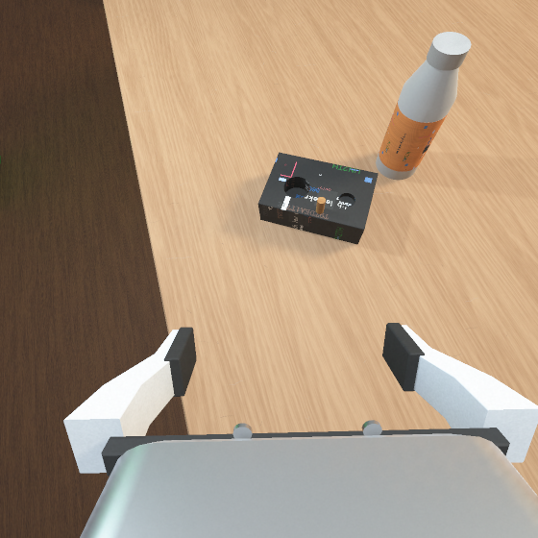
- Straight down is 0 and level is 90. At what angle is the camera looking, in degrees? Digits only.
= 23
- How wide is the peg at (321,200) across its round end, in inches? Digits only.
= 0.3
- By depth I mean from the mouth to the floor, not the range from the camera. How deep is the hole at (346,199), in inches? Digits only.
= 0.2
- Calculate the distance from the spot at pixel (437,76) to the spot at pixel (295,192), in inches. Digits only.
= 6.6
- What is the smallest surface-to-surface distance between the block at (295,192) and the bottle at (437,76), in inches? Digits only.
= 1.2
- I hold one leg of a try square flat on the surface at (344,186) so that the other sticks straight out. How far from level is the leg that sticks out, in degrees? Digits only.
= 90
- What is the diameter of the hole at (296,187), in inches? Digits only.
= 1.1
